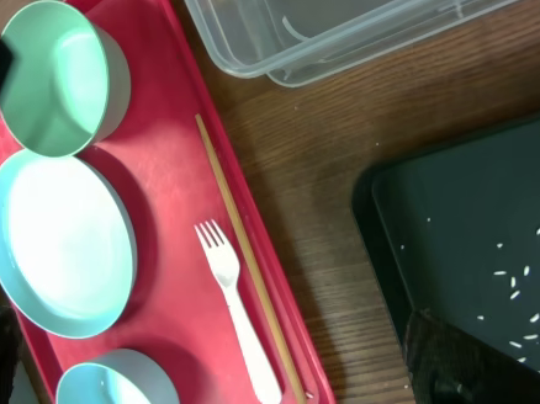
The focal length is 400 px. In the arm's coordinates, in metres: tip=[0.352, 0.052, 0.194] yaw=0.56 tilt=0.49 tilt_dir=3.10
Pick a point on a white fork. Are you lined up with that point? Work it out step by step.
White fork: pixel (220, 251)
Going straight down, the gripper lands at: (330, 189)
Offset right in the picture ≈ -0.079 m
Offset up in the picture ≈ -0.055 m
Picture right, in the arm's axes = (cos(yaw), sin(yaw)) = (cos(0.56), sin(0.56)) = (0.847, 0.531)
Picture up, in the arm's axes = (-sin(yaw), cos(yaw)) = (-0.531, 0.847)
Move = offset right · picture right + offset up · picture up = -0.079 · (0.847, 0.531) + (-0.055) · (-0.531, 0.847) = (-0.038, -0.089) m
Target = tip + move = (0.352, 0.052) + (-0.038, -0.089) = (0.314, -0.037) m
Length of the move = √((-0.038)² + (-0.089)²) = 0.097 m
Lined up (within 0.02 m)? 0.097 ≥ 0.02, so no
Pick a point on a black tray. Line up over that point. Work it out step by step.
Black tray: pixel (460, 198)
Going straight down, the gripper lands at: (330, 189)
Offset right in the picture ≈ 0.079 m
Offset up in the picture ≈ 0.001 m
Picture right, in the arm's axes = (cos(yaw), sin(yaw)) = (cos(0.56), sin(0.56)) = (0.847, 0.531)
Picture up, in the arm's axes = (-sin(yaw), cos(yaw)) = (-0.531, 0.847)
Move = offset right · picture right + offset up · picture up = 0.079 · (0.847, 0.531) + 0.001 · (-0.531, 0.847) = (0.066, 0.043) m
Target = tip + move = (0.352, 0.052) + (0.066, 0.043) = (0.418, 0.095) m
Length of the move = √(0.066² + 0.043²) = 0.079 m
Lined up before moving (within 0.02 m)? 0.079 ≥ 0.02, so no
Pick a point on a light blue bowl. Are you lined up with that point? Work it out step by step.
Light blue bowl: pixel (61, 242)
Going straight down, the gripper lands at: (330, 189)
Offset right in the picture ≈ -0.248 m
Offset up in the picture ≈ -0.072 m
Picture right, in the arm's axes = (cos(yaw), sin(yaw)) = (cos(0.56), sin(0.56)) = (0.847, 0.531)
Picture up, in the arm's axes = (-sin(yaw), cos(yaw)) = (-0.531, 0.847)
Move = offset right · picture right + offset up · picture up = -0.248 · (0.847, 0.531) + (-0.072) · (-0.531, 0.847) = (-0.172, -0.193) m
Target = tip + move = (0.352, 0.052) + (-0.172, -0.193) = (0.180, -0.141) m
Length of the move = √((-0.172)² + (-0.193)²) = 0.259 m
Lined up (within 0.02 m)? 0.259 ≥ 0.02, so no
